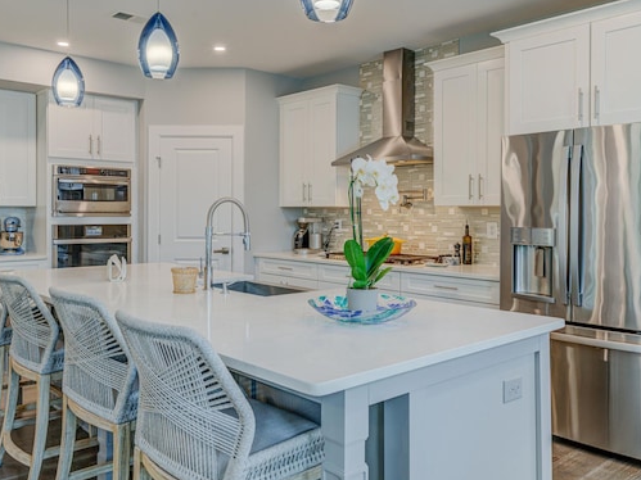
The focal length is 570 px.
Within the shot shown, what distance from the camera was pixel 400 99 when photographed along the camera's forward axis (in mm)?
4787

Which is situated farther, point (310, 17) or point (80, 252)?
point (80, 252)

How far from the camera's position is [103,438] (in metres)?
2.51

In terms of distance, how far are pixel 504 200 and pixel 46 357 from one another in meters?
2.60

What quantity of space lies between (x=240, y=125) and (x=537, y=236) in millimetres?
3108

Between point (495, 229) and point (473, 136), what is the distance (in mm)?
732

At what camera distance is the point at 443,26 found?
4.25 m

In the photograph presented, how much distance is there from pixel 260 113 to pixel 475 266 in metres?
2.57

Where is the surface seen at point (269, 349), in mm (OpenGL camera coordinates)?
(-145, -308, -1600)

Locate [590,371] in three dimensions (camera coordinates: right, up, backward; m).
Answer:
(1.43, -0.70, -3.10)

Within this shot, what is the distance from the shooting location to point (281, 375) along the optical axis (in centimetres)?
137

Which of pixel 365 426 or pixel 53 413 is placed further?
pixel 53 413

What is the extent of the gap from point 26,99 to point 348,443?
4.91 metres

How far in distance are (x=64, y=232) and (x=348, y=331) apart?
3.99m

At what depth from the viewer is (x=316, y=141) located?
5.35 meters

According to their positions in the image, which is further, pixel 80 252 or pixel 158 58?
pixel 80 252

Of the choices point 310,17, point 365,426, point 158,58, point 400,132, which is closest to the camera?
point 365,426

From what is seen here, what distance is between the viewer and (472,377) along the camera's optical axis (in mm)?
1822

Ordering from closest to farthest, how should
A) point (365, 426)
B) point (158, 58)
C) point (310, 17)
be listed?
point (365, 426) → point (310, 17) → point (158, 58)

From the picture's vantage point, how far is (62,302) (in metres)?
1.97

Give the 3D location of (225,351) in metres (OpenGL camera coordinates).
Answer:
(-0.27, -0.31, -1.59)

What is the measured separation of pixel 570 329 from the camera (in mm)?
3162

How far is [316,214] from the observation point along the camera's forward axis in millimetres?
5911
